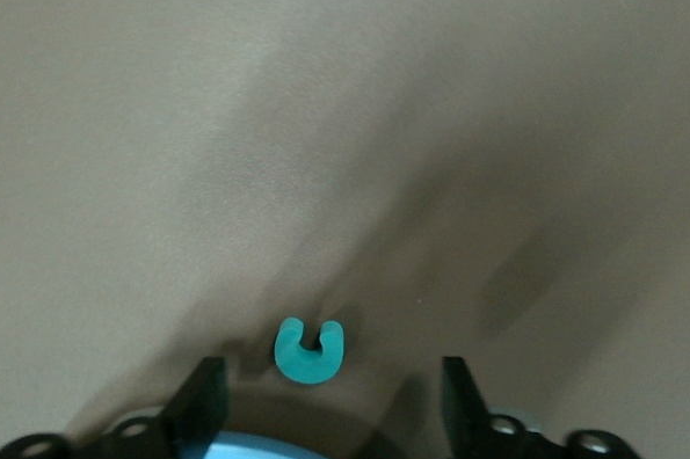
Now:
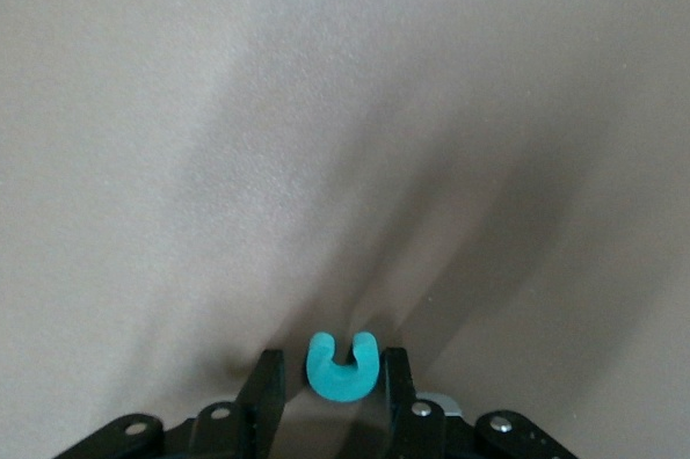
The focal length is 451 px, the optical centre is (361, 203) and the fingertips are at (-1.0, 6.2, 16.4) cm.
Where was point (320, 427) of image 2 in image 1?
[282, 401]
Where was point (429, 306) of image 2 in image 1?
[418, 307]
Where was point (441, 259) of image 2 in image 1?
[436, 260]
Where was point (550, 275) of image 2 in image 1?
[537, 278]
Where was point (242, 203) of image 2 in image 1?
[256, 189]
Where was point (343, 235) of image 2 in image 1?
[346, 231]
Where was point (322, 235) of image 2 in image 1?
[327, 229]
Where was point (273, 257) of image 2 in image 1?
[277, 243]
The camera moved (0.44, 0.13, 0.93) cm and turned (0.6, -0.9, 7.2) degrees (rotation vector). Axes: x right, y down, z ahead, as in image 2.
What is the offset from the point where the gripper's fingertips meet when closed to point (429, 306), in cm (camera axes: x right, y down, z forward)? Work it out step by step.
In image 1: (418, 307)
Lens distortion: small
With the camera's turn undone = (418, 307) rotated by (-0.6, 0.9, -7.2) degrees = (438, 304)
Parallax in x = 438 - 429 = 9 px, too small to triangulate
Estimated depth ≈ 15.3 cm
Right of the camera = (x - centre x) · depth / focal length = (429 - 361) · 15.3 / 451 = 2.3 cm
Down from the camera = (y - centre y) · depth / focal length = (306 - 203) · 15.3 / 451 = 3.5 cm
From the fingertips = (right, down, depth) - fingertips = (2.3, 3.5, 15.3) - (-1.0, 6.2, 16.4) = (3.3, -2.7, -1.1) cm
Between the fingers? no
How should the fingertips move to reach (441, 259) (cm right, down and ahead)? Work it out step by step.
In image 1: (436, 260)
Lens distortion: small
With the camera's turn undone = (436, 260) rotated by (-0.6, 0.9, -7.2) degrees = (450, 255)
Parallax in x = 450 - 441 = 9 px, too small to triangulate
Estimated depth ≈ 15.0 cm
Right of the camera = (x - centre x) · depth / focal length = (441 - 361) · 15.0 / 451 = 2.7 cm
Down from the camera = (y - centre y) · depth / focal length = (259 - 203) · 15.0 / 451 = 1.9 cm
From the fingertips = (right, down, depth) - fingertips = (2.7, 1.9, 15.0) - (-1.0, 6.2, 16.4) = (3.7, -4.3, -1.4) cm
Between the fingers? no
